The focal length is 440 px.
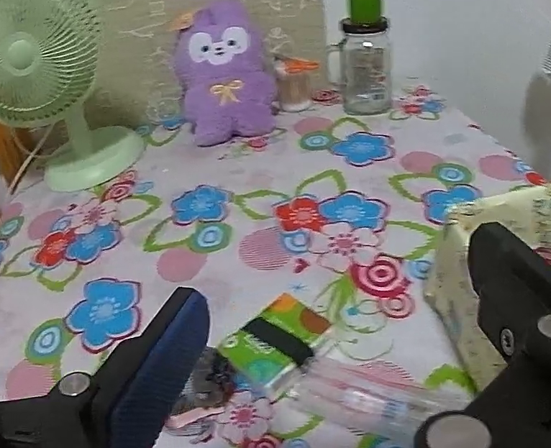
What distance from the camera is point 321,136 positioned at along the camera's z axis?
601 mm

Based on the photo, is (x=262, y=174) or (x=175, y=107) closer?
(x=262, y=174)

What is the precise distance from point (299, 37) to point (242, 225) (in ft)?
1.29

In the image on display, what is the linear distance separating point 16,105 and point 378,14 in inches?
19.75

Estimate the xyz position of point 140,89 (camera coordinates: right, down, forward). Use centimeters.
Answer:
(-23.7, -21.7, 70.6)

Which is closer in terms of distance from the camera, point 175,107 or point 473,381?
point 473,381

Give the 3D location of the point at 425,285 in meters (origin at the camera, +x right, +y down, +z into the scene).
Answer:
(0.124, 0.054, 0.355)

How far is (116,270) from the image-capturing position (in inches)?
17.18

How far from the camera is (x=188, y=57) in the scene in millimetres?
607

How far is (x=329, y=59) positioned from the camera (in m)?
0.72

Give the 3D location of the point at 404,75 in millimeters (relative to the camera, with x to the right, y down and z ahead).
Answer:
(232, -272, 756)

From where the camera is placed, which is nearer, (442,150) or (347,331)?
(347,331)

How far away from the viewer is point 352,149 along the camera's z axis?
1.834 feet

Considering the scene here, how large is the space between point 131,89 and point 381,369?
0.61m

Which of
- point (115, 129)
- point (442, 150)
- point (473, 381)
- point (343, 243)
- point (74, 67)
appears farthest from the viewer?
point (115, 129)

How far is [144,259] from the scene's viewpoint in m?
0.45

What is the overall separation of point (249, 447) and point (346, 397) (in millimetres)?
74

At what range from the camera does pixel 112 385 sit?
86 millimetres

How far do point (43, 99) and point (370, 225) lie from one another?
414 millimetres

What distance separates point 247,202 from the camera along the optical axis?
50.0cm

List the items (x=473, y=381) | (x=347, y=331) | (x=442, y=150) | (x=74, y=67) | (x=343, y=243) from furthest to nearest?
(x=442, y=150) → (x=74, y=67) → (x=343, y=243) → (x=347, y=331) → (x=473, y=381)

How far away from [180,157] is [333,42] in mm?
328

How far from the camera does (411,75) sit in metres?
0.76
